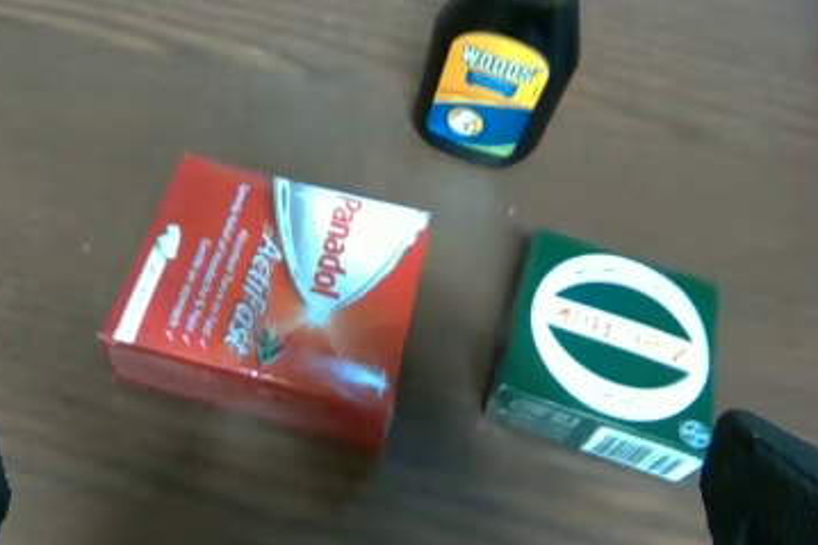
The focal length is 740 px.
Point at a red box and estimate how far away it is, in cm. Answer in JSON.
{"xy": [263, 313], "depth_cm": 21.8}
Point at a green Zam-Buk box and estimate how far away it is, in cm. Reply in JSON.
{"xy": [607, 372], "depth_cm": 22.3}
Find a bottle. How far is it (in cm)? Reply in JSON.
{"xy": [504, 30], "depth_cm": 24.6}
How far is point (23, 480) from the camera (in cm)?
21.3
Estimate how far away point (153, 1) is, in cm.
34.0
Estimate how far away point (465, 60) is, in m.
0.260
